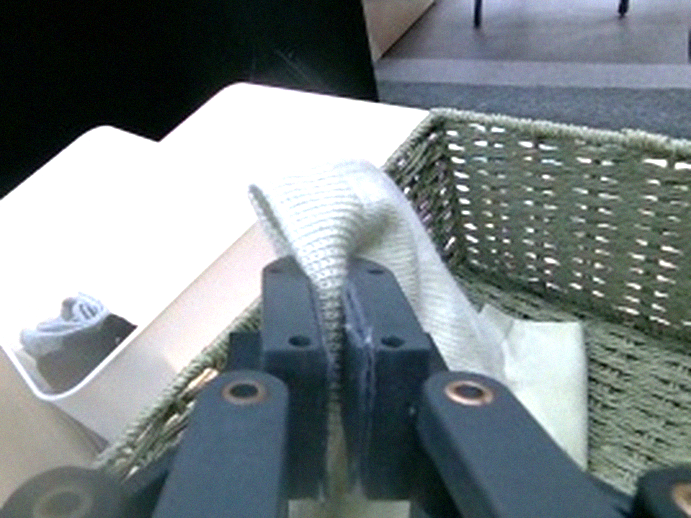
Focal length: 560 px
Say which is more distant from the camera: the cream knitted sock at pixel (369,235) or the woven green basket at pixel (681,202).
woven green basket
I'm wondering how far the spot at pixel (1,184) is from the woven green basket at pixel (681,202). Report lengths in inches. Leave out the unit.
54.1
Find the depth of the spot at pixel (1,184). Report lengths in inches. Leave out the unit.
48.4
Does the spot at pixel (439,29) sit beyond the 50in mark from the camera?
yes
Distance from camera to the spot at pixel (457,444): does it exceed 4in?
no
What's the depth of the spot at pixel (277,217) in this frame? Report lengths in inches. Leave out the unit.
4.8
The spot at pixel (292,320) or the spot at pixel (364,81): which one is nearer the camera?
spot at pixel (292,320)
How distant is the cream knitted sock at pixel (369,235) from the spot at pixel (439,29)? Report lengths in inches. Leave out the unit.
80.2
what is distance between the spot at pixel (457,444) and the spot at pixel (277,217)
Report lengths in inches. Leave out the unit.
2.8
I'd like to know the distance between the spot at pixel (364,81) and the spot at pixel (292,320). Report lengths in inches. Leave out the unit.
58.8
